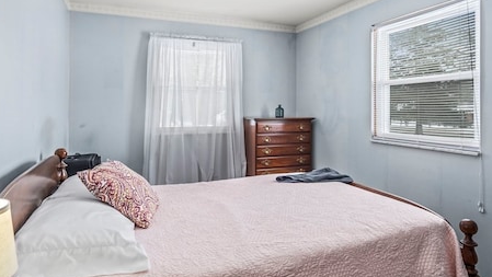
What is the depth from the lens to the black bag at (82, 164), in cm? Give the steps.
Opposite edges: (64, 169), (101, 157)
Real size across the view ≈ 32.5 cm
Size in pixels = √((101 - 64)² + (169 - 157)²) = 39 px
Focal length ≈ 330 px
Depth = focal length · real size / size in pixels = 330 · 32.5 / 39 = 275.0 cm
